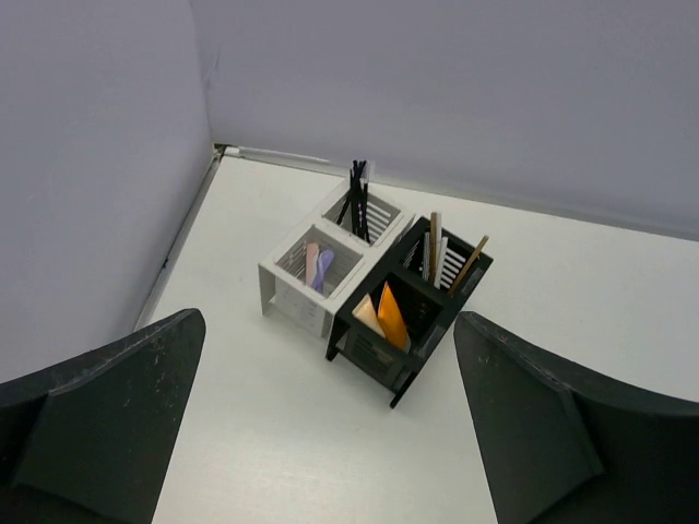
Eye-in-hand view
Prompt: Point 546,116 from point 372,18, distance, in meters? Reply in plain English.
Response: Taking depth into account, point 546,116 and point 372,18 are 0.298m apart.

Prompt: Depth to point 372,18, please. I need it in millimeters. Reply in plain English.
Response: Looking through the camera, point 372,18 is about 560mm away.

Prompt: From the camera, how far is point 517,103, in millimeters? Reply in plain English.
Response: Measured from the camera, point 517,103 is 632mm away.

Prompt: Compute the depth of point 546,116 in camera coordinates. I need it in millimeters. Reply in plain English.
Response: Point 546,116 sits 642mm from the camera.

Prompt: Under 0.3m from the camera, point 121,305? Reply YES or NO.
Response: NO

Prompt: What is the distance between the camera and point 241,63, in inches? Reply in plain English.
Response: From the lens, point 241,63 is about 25.4in away.

